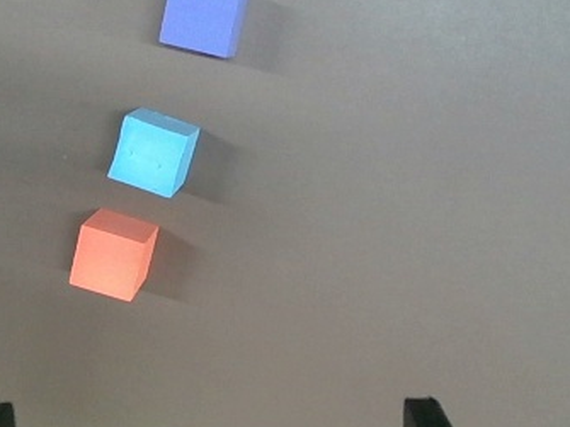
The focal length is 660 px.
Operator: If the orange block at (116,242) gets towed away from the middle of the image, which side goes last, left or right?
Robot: right
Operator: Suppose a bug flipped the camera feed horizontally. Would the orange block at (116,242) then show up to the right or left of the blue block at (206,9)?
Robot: right
